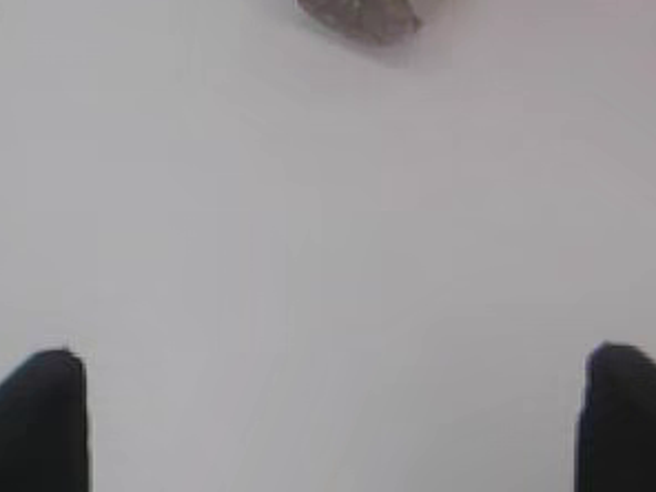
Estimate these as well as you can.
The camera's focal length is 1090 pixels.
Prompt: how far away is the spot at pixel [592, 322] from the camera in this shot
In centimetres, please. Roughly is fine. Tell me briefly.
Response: Somewhere near 36 centimetres.

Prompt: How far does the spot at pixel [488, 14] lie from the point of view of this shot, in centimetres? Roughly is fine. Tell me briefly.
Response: The depth is 41 centimetres.

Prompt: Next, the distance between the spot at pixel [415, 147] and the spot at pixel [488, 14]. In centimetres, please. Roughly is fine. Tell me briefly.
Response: About 6 centimetres apart.

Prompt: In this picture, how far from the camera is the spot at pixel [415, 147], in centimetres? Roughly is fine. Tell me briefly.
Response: Estimated at 39 centimetres.

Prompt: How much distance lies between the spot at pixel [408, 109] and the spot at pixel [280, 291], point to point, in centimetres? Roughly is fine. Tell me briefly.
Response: About 8 centimetres.

